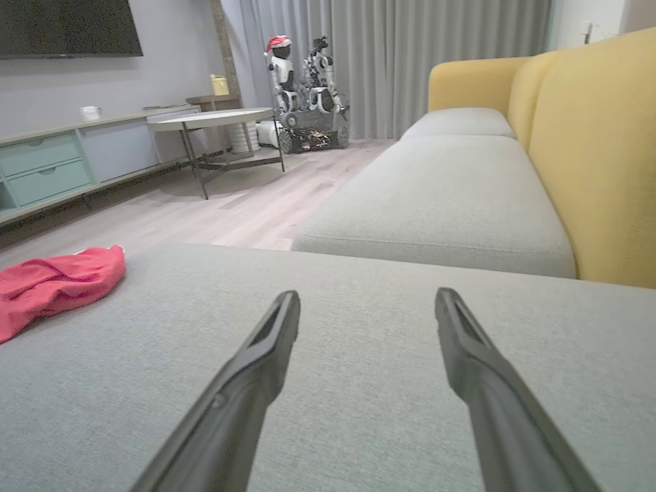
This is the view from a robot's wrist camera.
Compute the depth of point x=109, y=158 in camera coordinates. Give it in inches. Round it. 90in
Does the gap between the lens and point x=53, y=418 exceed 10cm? yes
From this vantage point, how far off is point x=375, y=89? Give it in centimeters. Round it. 368cm
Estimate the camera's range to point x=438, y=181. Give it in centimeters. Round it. 84cm
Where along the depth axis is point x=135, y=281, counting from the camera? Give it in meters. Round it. 0.52m
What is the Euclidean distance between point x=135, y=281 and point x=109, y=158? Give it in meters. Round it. 2.17m
